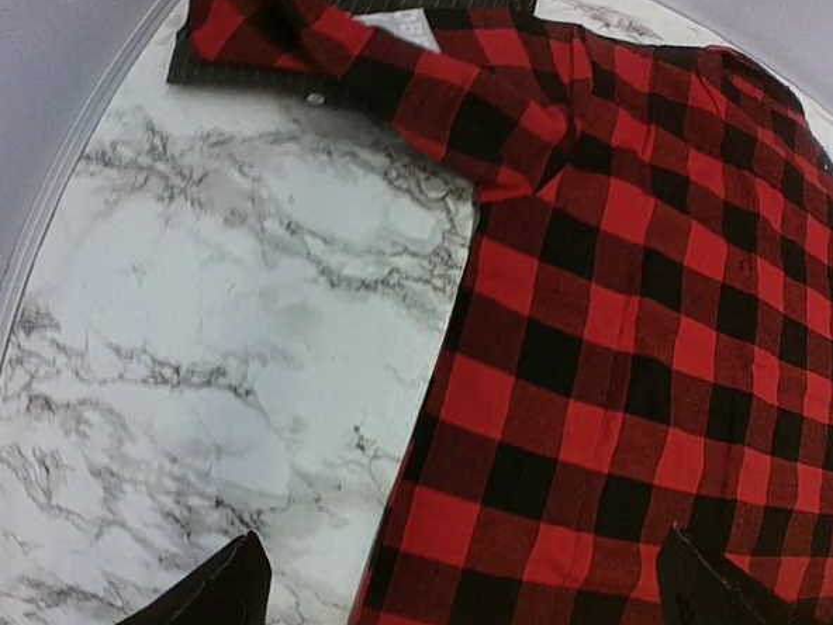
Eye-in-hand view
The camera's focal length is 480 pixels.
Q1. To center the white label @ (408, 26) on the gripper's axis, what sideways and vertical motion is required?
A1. 36 millimetres left, 153 millimetres up

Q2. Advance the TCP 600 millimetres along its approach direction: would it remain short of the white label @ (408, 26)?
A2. No

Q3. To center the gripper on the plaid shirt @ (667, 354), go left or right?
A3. Right

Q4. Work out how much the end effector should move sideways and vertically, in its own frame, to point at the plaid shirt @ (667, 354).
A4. 142 millimetres right, 61 millimetres down

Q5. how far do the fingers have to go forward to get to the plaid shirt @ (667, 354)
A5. 207 millimetres

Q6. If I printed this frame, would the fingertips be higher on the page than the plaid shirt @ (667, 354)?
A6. No

